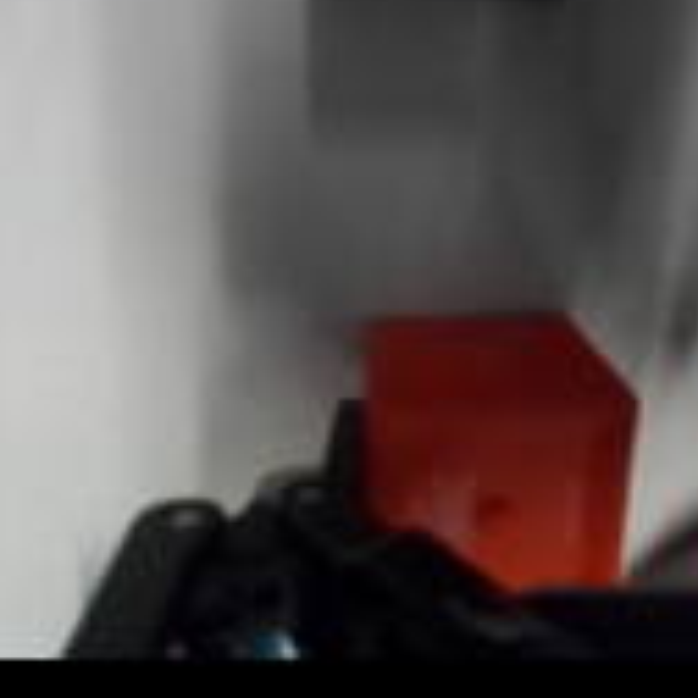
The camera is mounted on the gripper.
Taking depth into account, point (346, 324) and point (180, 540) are 0.09 meters apart.
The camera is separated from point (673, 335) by 0.17 meters.
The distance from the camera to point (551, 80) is 0.15 meters.
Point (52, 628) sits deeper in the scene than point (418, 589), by 0.14 meters.
